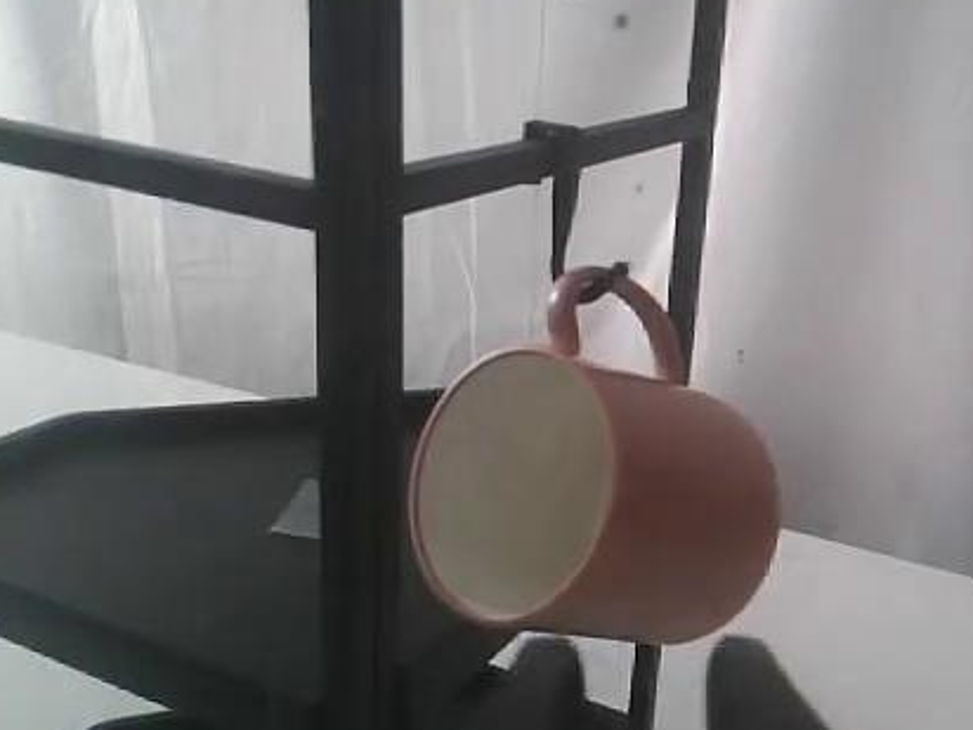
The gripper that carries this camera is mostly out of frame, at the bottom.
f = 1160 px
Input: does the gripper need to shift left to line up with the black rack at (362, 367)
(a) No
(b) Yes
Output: (b) Yes
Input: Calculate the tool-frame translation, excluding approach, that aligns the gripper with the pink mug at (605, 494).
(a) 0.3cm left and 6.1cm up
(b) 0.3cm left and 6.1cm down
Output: (b) 0.3cm left and 6.1cm down
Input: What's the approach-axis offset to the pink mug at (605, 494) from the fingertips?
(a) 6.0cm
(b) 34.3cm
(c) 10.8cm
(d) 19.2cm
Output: (d) 19.2cm
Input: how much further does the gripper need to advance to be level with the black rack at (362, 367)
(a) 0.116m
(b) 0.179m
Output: (b) 0.179m
